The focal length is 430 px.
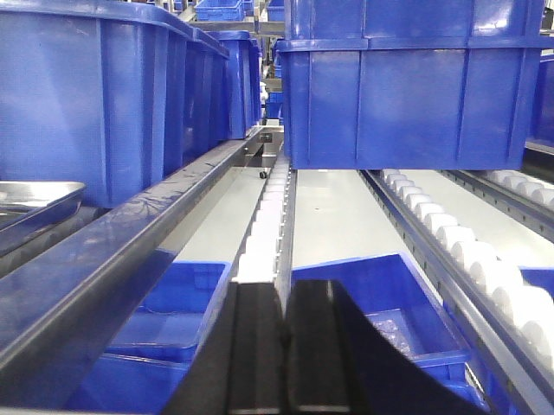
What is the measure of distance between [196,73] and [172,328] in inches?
25.34

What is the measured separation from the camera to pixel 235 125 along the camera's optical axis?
2.761 ft

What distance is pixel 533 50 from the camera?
536mm

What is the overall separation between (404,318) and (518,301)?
30.18 inches

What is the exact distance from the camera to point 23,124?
14.40 inches

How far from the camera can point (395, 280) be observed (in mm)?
1017

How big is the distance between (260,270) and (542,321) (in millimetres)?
158

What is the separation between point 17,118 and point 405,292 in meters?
0.862

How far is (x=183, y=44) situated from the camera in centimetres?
49.2

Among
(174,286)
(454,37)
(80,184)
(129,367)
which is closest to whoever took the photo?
(80,184)

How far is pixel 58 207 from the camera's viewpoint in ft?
1.036

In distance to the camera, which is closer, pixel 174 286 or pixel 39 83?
pixel 39 83

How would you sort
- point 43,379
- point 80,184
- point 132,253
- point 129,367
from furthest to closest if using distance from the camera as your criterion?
point 129,367
point 80,184
point 132,253
point 43,379

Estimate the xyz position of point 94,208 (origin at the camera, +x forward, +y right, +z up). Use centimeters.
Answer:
(36.7, -15.5, -1.3)

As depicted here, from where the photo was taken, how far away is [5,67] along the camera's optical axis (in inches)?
13.82

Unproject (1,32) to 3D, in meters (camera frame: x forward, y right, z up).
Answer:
(0.332, -0.213, 0.125)

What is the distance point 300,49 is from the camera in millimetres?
559

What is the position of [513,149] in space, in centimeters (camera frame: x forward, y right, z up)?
(58.4, 32.1, 6.1)

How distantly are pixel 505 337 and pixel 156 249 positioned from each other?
221mm

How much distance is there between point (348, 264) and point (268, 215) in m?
0.675

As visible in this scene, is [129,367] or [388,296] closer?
[129,367]

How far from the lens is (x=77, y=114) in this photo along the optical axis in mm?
362

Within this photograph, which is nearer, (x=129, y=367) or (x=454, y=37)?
(x=454, y=37)
